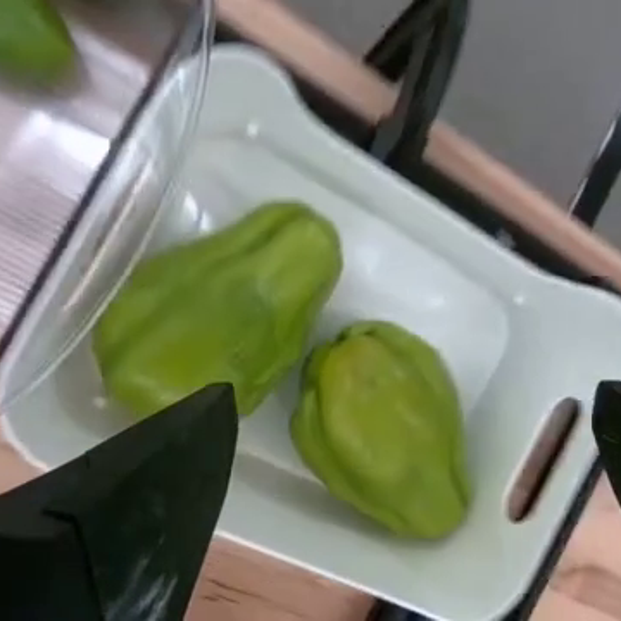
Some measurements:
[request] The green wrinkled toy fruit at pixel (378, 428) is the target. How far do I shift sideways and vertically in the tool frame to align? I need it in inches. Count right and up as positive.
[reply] -0.2, -2.3
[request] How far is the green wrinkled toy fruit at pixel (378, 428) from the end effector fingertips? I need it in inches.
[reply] 4.2
